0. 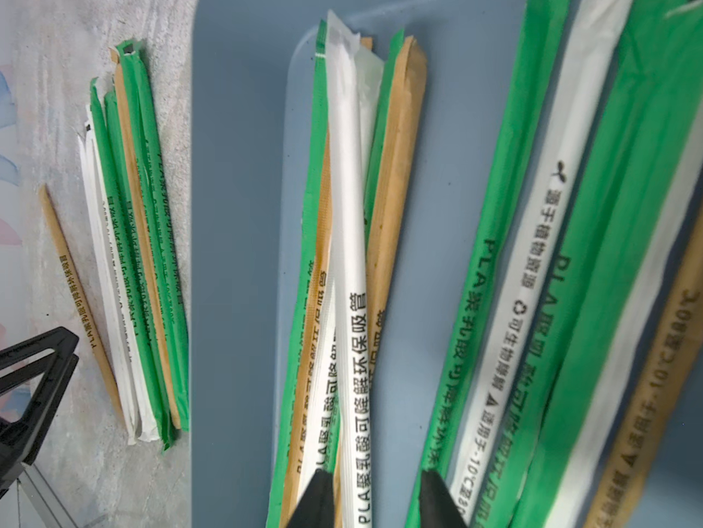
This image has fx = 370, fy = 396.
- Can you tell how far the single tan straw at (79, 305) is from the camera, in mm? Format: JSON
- {"estimate_mm": 338}
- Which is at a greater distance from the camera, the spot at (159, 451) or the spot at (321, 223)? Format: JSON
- {"estimate": "spot at (159, 451)"}
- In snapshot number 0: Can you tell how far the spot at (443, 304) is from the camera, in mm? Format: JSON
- {"estimate_mm": 129}
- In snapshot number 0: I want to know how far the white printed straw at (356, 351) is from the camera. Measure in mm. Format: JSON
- {"estimate_mm": 135}
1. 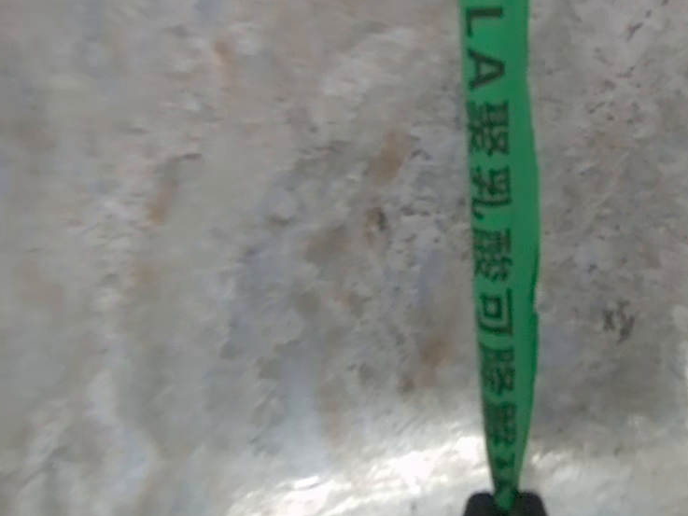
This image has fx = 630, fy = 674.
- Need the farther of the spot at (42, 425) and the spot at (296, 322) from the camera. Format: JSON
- {"estimate": "spot at (42, 425)"}
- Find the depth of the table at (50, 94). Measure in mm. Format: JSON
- {"estimate_mm": 120}
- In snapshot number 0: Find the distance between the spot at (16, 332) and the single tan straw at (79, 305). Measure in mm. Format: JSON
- {"estimate_mm": 252}
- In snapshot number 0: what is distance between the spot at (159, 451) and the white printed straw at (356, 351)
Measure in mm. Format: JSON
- {"estimate_mm": 221}
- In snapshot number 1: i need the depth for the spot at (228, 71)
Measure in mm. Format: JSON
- {"estimate_mm": 109}
